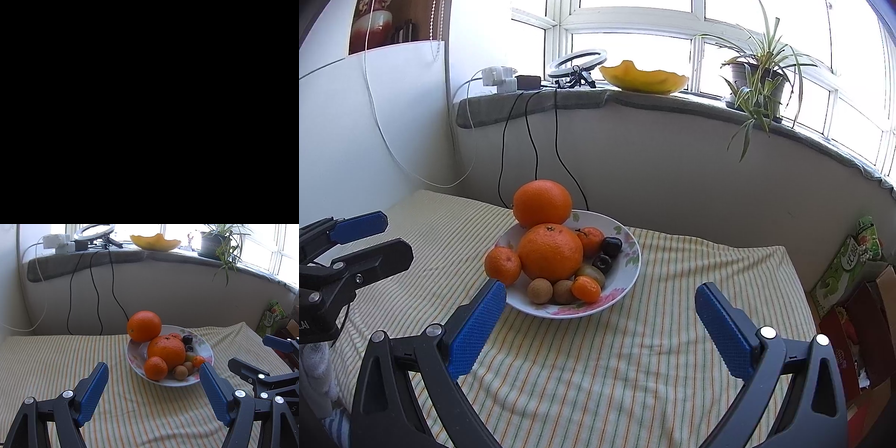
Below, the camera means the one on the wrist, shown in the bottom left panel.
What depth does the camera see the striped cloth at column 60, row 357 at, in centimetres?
27.1
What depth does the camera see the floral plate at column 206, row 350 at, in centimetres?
30.3
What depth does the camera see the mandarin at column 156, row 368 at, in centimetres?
21.6
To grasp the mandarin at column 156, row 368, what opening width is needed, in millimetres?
36
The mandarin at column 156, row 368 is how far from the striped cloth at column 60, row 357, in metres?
0.213
